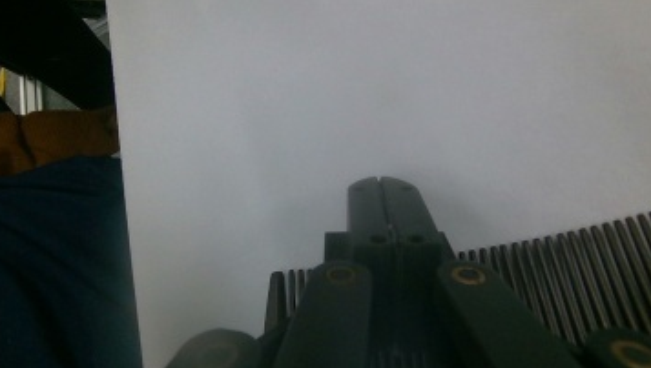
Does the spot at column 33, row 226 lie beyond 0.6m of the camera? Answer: no
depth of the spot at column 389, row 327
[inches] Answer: 3.2
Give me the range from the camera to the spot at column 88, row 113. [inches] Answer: 14.4
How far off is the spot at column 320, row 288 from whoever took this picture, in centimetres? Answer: 6.8
